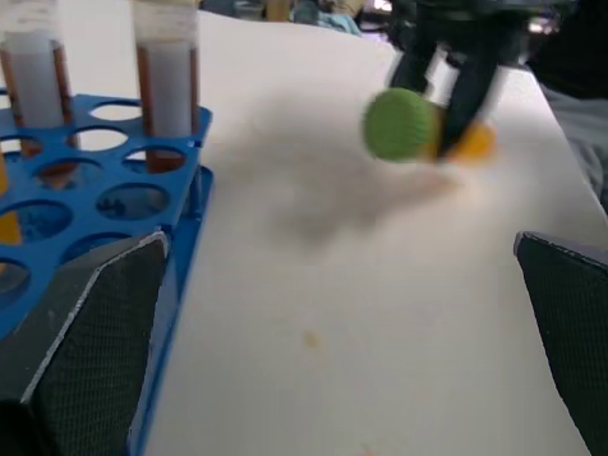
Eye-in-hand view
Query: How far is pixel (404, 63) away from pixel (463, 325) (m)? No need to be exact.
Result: 0.15 m
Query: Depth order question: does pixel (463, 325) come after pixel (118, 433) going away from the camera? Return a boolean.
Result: True
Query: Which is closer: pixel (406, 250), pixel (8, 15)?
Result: Pixel (8, 15)
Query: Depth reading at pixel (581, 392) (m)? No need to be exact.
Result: 0.08 m
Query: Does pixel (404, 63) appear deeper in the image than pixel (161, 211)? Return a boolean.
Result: True
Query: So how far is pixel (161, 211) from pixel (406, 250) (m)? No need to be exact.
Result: 0.13 m
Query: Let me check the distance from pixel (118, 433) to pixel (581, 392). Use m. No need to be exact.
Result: 0.07 m
